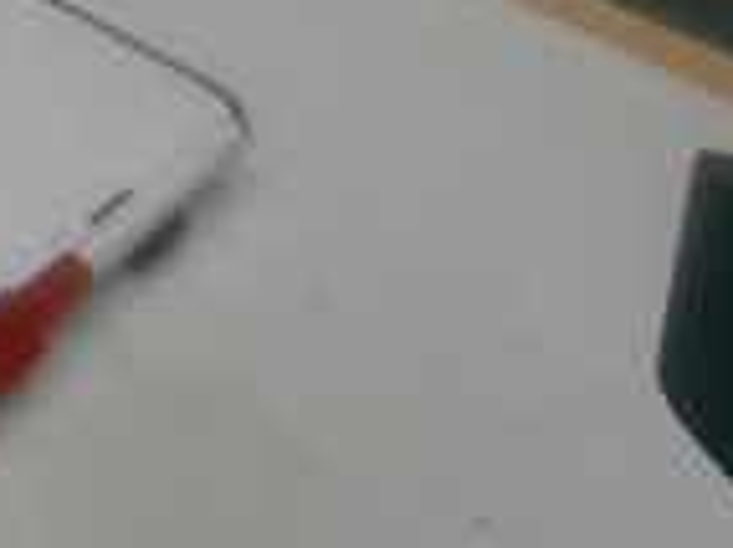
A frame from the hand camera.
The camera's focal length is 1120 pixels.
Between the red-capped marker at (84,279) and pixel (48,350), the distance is 1.8 centimetres.
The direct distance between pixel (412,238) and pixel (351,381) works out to 6.3 centimetres.
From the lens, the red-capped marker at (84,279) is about 23.7 centimetres away.
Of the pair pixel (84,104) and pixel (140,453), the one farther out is pixel (84,104).
